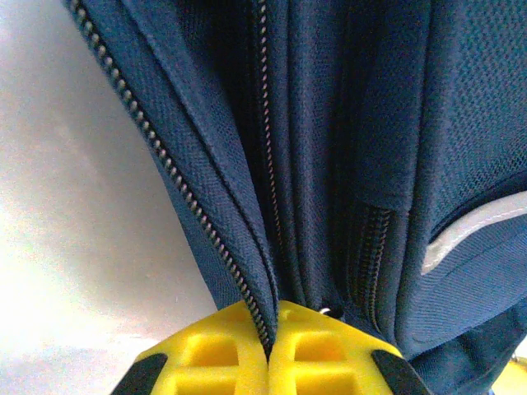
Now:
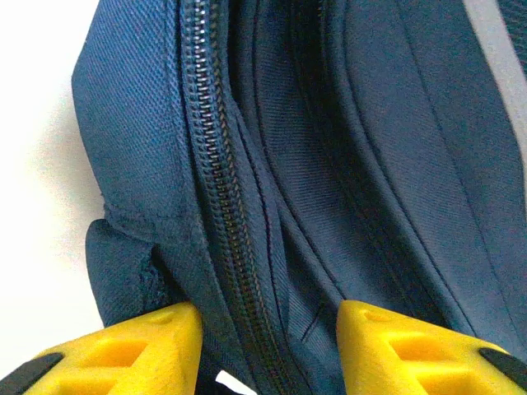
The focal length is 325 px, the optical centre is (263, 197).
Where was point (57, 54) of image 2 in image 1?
out of view
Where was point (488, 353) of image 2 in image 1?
on the gripper
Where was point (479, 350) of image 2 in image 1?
on the gripper
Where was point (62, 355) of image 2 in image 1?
on the gripper
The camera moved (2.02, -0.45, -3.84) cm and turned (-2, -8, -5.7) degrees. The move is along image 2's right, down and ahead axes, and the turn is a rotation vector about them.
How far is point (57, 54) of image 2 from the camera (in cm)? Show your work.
In image 1: out of view, so can't triangulate
Estimated depth ≈ 10.1 cm
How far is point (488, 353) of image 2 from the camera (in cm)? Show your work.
In image 1: it moves with the camera, so can't triangulate
Estimated depth ≈ 6.2 cm
